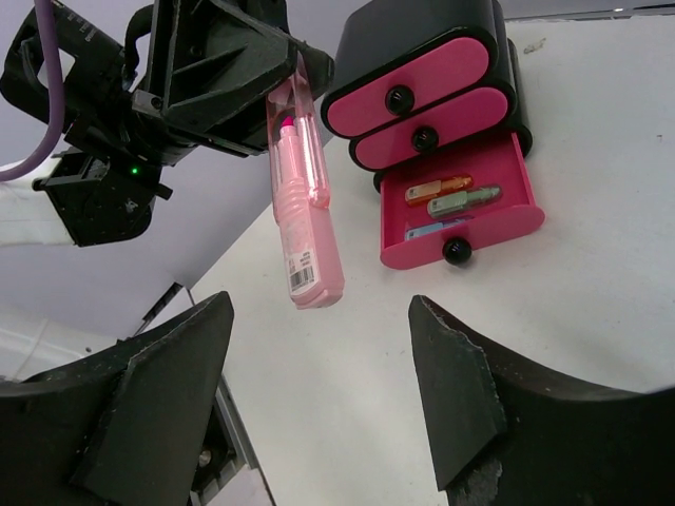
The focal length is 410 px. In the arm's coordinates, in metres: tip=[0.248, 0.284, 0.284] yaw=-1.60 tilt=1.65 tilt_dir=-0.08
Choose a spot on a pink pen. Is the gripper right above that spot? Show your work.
Pink pen: pixel (303, 201)
Spot straight below the gripper: (320, 305)
Offset right in the image ≈ 0.008 m, ignoring height (the point only appears left of the landing spot because of the viewpoint)
Offset up in the image ≈ 0.028 m
Image right, in the arm's axes = (cos(yaw), sin(yaw)) = (cos(-1.60), sin(-1.60)) = (-0.029, -1.000)
Image up, in the arm's axes = (-sin(yaw), cos(yaw)) = (1.000, -0.029)
Move = offset right × image right + offset up × image up = 0.008 × (-0.029, -1.000) + 0.028 × (1.000, -0.029) = (0.028, -0.009) m
Goal = tip + move = (0.248, 0.284) + (0.028, -0.009) = (0.276, 0.275) m
Length of the move = √(0.028² + (-0.009)²) = 0.029 m
Lined up (within 0.02 m)? 0.029 ≥ 0.02, so no
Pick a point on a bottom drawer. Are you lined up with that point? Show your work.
Bottom drawer: pixel (496, 226)
Spot straight below the gripper: (320, 305)
Offset right in the image ≈ 0.048 m
Offset up in the image ≈ 0.224 m
Image right, in the arm's axes = (cos(yaw), sin(yaw)) = (cos(-1.60), sin(-1.60)) = (-0.029, -1.000)
Image up, in the arm's axes = (-sin(yaw), cos(yaw)) = (1.000, -0.029)
Move = offset right × image right + offset up × image up = 0.048 × (-0.029, -1.000) + 0.224 × (1.000, -0.029) = (0.223, -0.054) m
Goal = tip + move = (0.248, 0.284) + (0.223, -0.054) = (0.471, 0.230) m
Length of the move = √(0.223² + (-0.054)²) = 0.229 m
Lined up (within 0.02 m)? 0.229 ≥ 0.02, so no
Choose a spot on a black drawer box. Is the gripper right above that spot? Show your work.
Black drawer box: pixel (422, 32)
Spot straight below the gripper: (320, 305)
Offset right in the image ≈ 0.064 m
Offset up in the image ≈ 0.342 m
Image right, in the arm's axes = (cos(yaw), sin(yaw)) = (cos(-1.60), sin(-1.60)) = (-0.029, -1.000)
Image up, in the arm's axes = (-sin(yaw), cos(yaw)) = (1.000, -0.029)
Move = offset right × image right + offset up × image up = 0.064 × (-0.029, -1.000) + 0.342 × (1.000, -0.029) = (0.340, -0.074) m
Goal = tip + move = (0.248, 0.284) + (0.340, -0.074) = (0.588, 0.210) m
Length of the move = √(0.340² + (-0.074)²) = 0.348 m
Lined up (within 0.02 m)? 0.348 ≥ 0.02, so no
